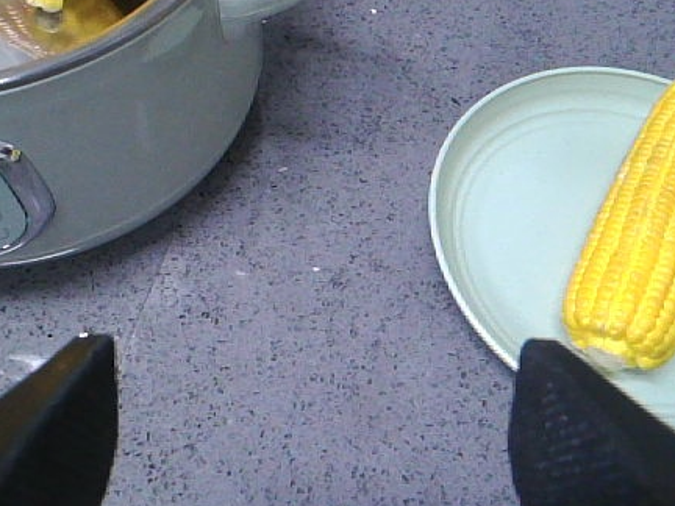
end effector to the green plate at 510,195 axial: 265 mm.
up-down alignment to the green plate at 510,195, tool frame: Down: 67 mm.
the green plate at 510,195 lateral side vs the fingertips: Right.
